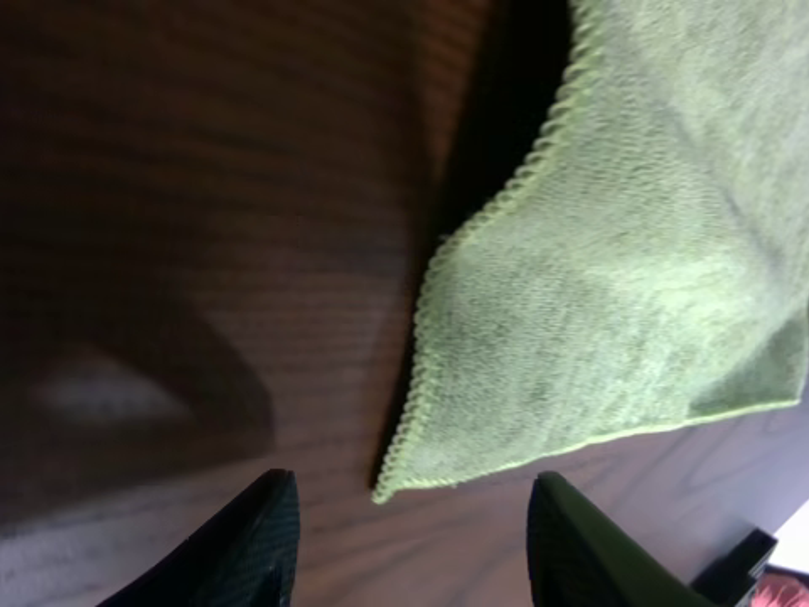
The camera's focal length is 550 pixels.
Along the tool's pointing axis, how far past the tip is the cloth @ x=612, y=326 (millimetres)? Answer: 73 millimetres in the pointing direction.
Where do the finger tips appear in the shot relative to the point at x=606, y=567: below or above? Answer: The finger tips appear above the point at x=606, y=567 in the shot.
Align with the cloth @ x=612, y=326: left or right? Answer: I'm going with right.
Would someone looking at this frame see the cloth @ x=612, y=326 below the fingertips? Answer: No.
